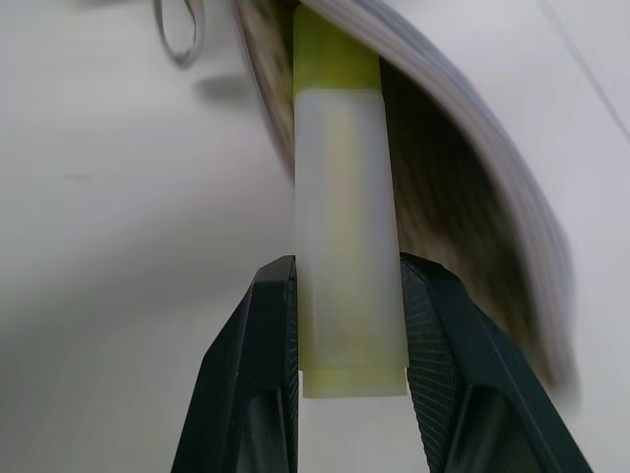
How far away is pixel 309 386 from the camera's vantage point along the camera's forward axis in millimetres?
80

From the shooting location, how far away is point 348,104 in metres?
0.096

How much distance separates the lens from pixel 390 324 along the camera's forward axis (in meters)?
0.082

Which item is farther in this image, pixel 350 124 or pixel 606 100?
pixel 606 100

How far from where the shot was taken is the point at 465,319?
66 mm

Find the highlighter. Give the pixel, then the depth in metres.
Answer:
(345, 247), 0.086 metres

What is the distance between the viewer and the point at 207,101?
169 millimetres

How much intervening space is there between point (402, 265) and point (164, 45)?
0.151 m

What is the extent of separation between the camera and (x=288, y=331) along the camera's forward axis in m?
0.068

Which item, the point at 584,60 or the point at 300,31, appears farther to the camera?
the point at 584,60

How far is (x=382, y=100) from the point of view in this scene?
0.099 metres

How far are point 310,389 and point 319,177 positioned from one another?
4.7 centimetres

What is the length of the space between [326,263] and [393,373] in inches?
1.05

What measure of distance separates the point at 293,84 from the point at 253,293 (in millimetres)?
58

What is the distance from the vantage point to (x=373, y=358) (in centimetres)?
8.0

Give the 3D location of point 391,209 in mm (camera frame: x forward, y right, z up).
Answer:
(93, 19, 6)

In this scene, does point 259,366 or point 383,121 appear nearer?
point 259,366

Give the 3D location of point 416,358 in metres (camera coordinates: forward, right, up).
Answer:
(0.078, 0.021, -0.024)
